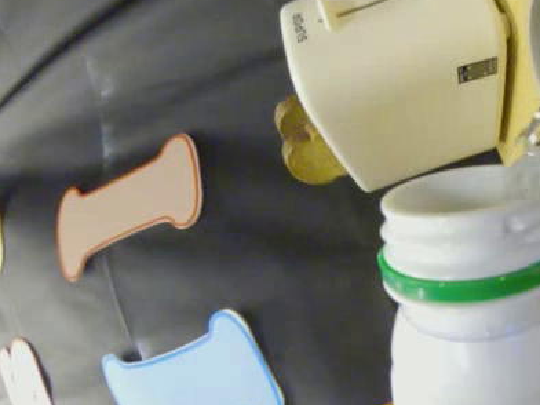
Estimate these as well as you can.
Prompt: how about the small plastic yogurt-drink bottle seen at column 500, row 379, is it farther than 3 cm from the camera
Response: yep

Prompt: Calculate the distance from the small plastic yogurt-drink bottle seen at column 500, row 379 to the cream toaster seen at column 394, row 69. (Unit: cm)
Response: 26.2

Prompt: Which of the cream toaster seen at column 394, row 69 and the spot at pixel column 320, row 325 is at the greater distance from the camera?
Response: spot at pixel column 320, row 325

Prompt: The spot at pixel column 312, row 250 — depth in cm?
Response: 54.0

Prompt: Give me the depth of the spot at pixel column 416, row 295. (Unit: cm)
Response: 7.8

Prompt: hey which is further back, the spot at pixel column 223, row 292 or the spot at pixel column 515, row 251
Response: spot at pixel column 223, row 292

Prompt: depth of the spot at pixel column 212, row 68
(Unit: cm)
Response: 54.8

